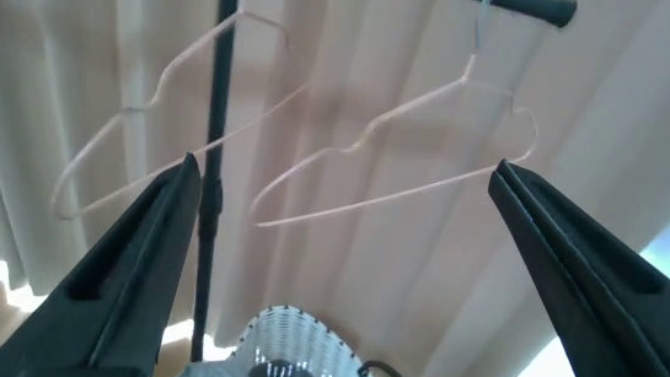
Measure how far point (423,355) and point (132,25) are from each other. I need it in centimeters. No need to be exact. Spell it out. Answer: One hundred ten centimetres.
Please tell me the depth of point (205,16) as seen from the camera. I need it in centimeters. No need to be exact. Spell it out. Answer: Sixty-five centimetres.
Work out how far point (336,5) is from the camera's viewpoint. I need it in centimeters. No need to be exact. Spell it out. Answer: Sixty-four centimetres.
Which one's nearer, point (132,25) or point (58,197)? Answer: Point (132,25).
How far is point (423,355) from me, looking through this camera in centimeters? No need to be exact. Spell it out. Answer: One hundred sixteen centimetres.
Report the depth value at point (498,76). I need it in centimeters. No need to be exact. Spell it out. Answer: Sixty-nine centimetres.
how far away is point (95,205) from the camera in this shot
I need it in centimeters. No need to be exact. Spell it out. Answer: Ninety-one centimetres.
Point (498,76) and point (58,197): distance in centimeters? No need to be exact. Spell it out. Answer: Ninety-nine centimetres.
